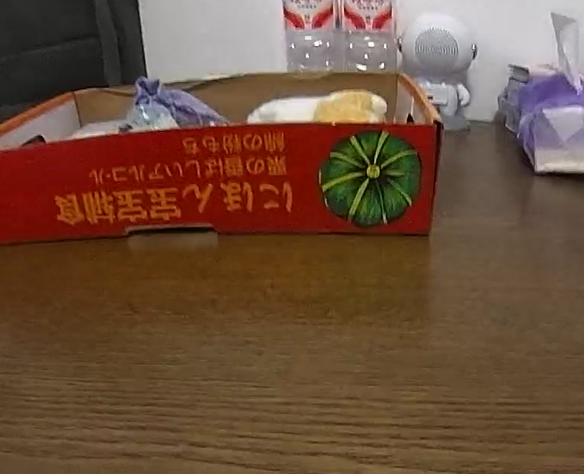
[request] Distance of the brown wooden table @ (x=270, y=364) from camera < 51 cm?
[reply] yep
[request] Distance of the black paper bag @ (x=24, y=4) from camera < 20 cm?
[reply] nope
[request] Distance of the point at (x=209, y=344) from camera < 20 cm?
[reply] nope
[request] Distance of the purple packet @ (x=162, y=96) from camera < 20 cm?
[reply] nope
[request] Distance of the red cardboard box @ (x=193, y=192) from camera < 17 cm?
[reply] nope
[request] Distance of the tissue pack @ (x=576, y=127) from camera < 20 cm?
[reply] nope
